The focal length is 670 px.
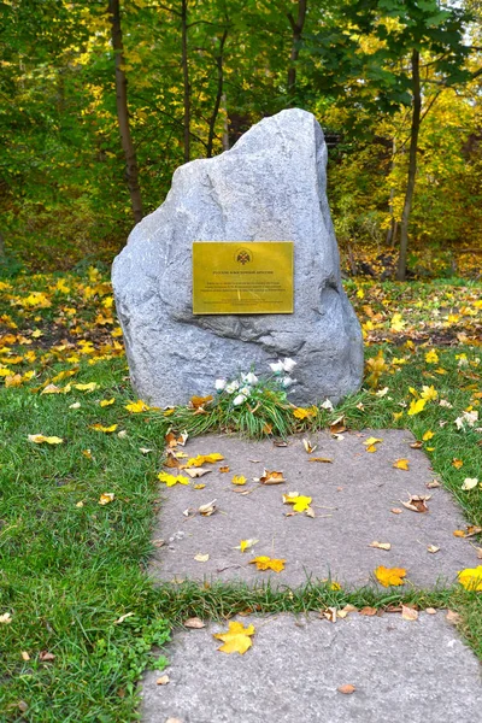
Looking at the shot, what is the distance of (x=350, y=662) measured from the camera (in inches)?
89.4

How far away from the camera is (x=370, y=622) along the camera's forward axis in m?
2.46

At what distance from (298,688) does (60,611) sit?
0.87m

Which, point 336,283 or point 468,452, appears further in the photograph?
point 336,283

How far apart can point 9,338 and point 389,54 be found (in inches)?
218

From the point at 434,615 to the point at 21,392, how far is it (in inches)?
131

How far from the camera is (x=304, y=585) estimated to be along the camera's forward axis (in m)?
2.64

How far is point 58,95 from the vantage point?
1208cm

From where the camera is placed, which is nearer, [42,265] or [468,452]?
[468,452]

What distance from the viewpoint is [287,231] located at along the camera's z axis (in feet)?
14.3

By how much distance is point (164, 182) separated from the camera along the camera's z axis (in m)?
11.4

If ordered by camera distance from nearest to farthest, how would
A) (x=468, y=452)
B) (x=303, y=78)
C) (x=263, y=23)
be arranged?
(x=468, y=452) < (x=263, y=23) < (x=303, y=78)

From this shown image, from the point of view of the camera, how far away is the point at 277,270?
4379 mm

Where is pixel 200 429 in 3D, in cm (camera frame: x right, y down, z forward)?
(-25, 42, 417)

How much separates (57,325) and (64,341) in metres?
0.56

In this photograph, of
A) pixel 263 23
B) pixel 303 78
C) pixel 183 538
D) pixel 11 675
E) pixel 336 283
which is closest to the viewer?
pixel 11 675

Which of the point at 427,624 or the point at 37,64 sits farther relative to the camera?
the point at 37,64

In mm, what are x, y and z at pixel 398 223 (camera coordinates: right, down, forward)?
(4423, -3881, 18875)

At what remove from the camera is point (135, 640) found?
7.54 feet

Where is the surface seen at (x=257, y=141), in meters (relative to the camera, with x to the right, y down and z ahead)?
(0.11, -1.44, 4.39)

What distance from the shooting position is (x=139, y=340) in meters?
4.47

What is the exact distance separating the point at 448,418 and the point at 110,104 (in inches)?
305

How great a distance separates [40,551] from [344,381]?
2401 millimetres
